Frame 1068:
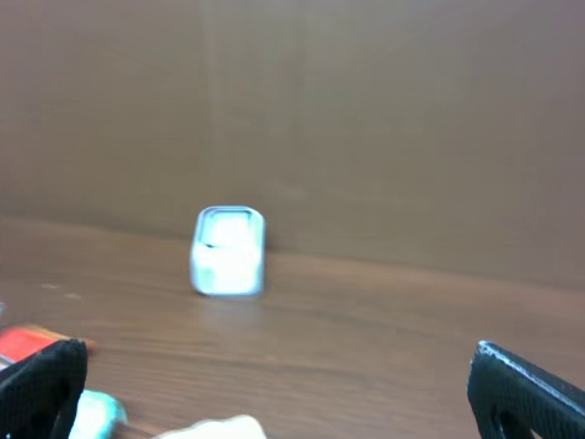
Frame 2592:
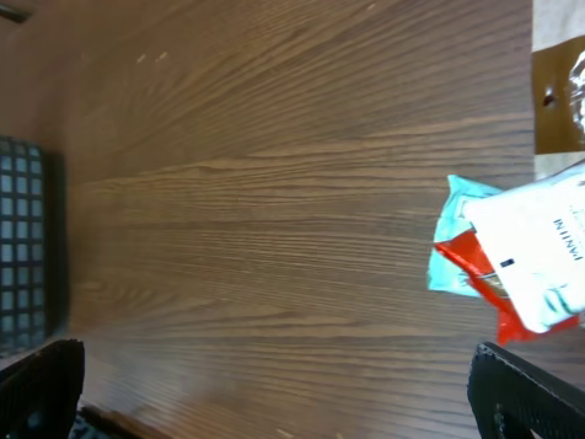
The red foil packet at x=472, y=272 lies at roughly two hundred twenty-seven millimetres from the camera.
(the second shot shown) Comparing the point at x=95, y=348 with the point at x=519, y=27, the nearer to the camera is the point at x=519, y=27.
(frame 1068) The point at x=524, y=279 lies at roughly six hundred twenty-nine millimetres from the camera.
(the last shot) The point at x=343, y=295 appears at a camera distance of three hundred sixty-six millimetres.
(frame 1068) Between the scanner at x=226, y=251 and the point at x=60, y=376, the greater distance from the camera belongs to the scanner at x=226, y=251.
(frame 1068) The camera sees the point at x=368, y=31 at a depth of five hundred sixty-three millimetres.
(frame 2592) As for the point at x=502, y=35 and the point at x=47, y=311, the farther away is the point at x=47, y=311.
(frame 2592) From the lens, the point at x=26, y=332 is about six hundred fourteen millimetres away.
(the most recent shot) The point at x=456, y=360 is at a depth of three hundred eight millimetres.
